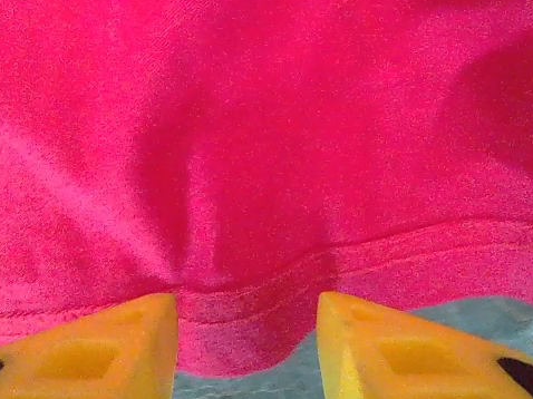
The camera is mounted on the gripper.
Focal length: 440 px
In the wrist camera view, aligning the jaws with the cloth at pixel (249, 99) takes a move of 0 mm right and 39 mm up.
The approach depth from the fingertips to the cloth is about 26 mm.
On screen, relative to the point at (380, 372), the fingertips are higher.
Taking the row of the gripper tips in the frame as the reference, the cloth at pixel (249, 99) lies above it.
